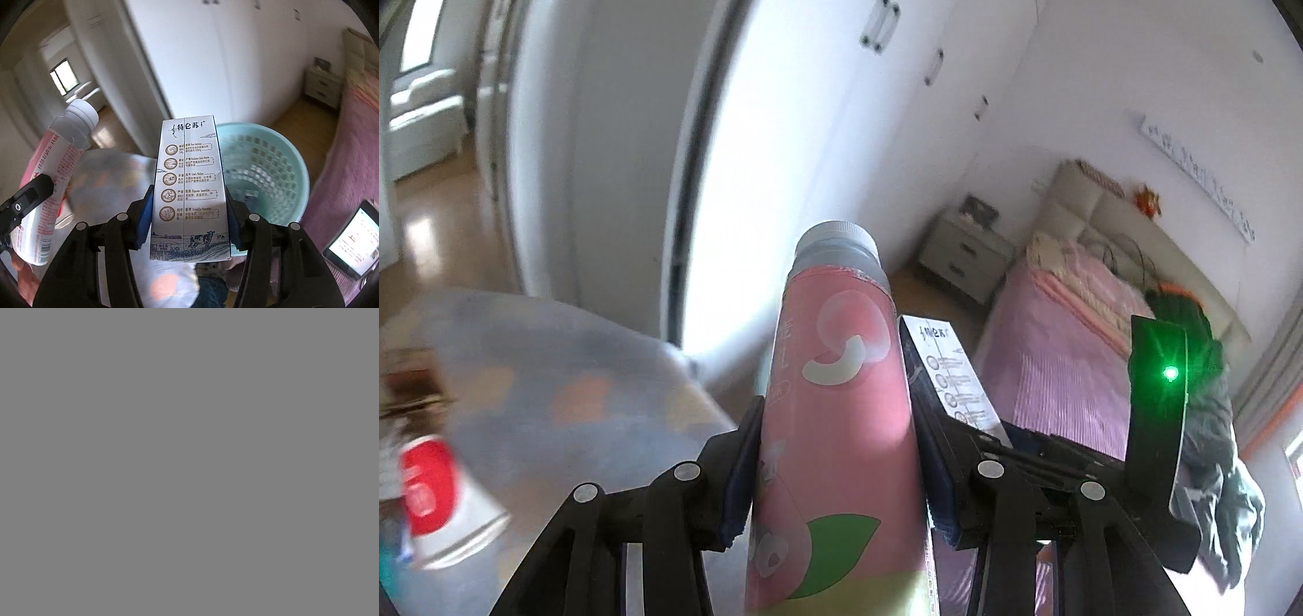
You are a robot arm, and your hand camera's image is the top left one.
What would you say the width of the milk carton at x=189, y=190 is?
A. 25 mm
B. 54 mm
-> B.
